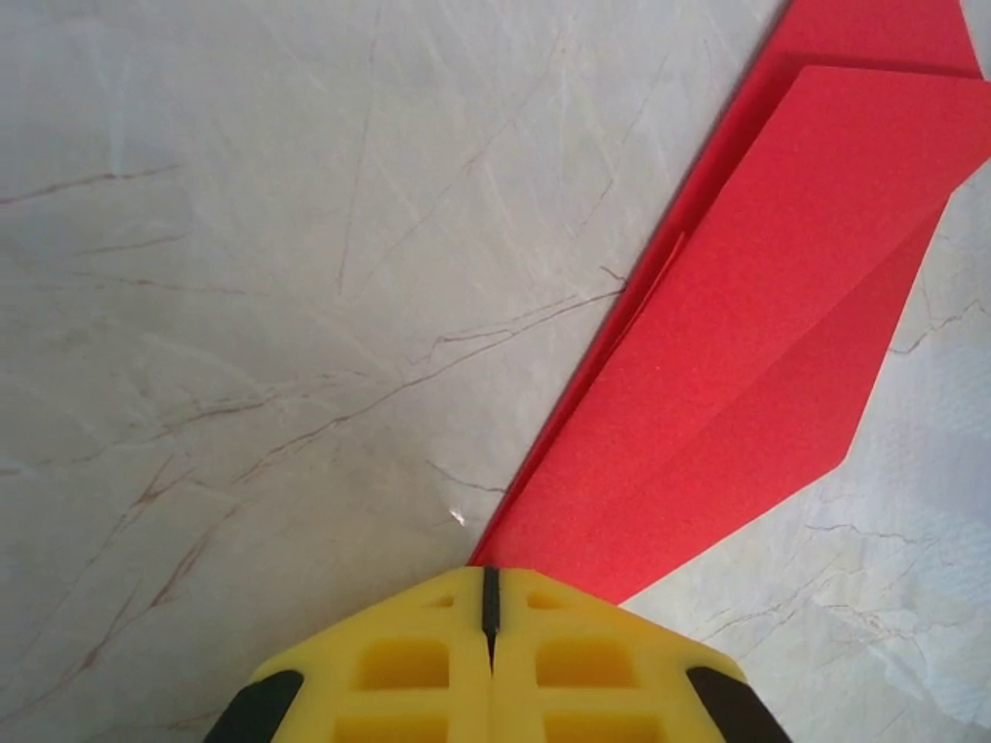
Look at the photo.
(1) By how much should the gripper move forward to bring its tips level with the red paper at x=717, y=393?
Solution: 3.9 centimetres
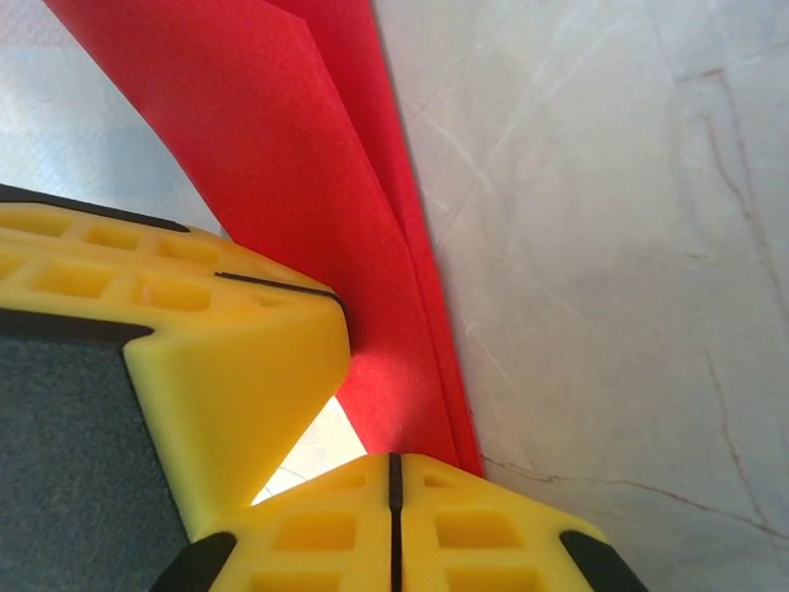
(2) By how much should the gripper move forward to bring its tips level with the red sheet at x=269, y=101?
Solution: 1.9 centimetres
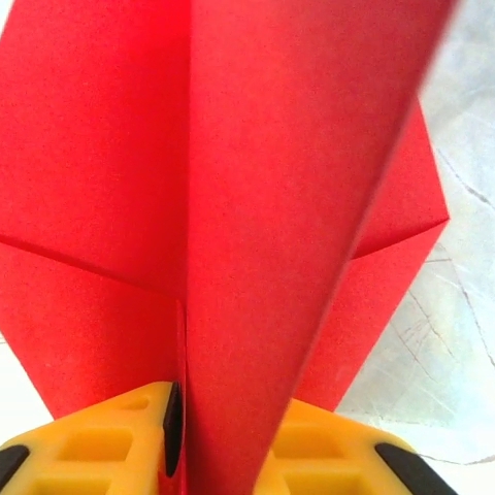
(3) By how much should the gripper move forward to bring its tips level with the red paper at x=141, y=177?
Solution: 1.1 centimetres
